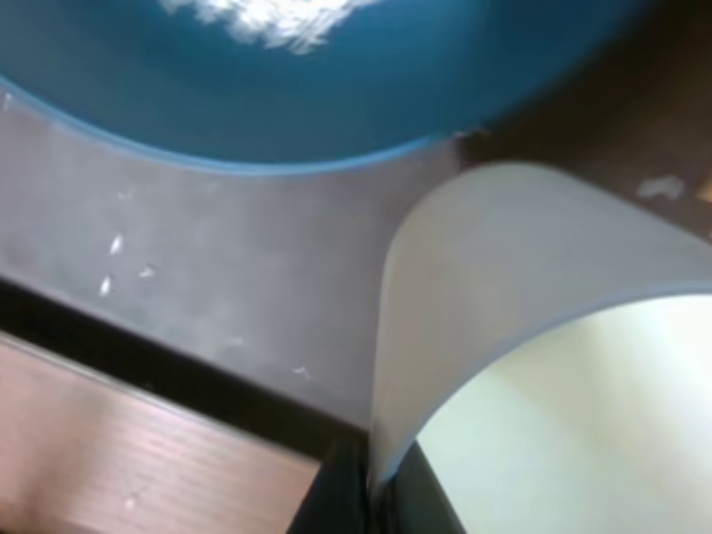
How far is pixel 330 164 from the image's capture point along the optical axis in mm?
143

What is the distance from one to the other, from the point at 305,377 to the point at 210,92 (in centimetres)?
11.2

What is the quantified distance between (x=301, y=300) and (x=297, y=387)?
37 millimetres

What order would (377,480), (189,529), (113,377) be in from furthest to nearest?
1. (189,529)
2. (113,377)
3. (377,480)

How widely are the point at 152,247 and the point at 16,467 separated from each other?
116 mm

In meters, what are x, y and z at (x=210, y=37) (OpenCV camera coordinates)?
(-0.040, -0.063, 0.173)

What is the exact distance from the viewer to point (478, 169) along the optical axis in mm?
192

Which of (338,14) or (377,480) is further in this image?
(338,14)

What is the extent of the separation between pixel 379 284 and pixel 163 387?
0.083 m

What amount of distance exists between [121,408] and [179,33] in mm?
141

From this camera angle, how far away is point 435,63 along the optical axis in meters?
0.162

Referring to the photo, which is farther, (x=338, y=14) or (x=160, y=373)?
(x=160, y=373)

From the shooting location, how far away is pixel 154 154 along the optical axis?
143mm

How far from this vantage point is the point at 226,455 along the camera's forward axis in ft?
0.815

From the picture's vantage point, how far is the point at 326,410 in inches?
9.41

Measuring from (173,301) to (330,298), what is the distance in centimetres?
5.4

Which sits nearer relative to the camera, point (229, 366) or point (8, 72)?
point (8, 72)

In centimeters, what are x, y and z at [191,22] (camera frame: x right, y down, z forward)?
(-4.5, -6.7, 17.2)

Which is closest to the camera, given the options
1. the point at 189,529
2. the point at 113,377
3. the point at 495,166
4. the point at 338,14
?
the point at 338,14

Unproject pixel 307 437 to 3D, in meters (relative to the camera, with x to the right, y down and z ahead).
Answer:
(-0.018, 0.064, 0.235)

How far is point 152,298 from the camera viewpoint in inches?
8.54

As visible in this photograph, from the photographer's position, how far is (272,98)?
16.5cm

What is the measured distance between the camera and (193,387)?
22.6 centimetres
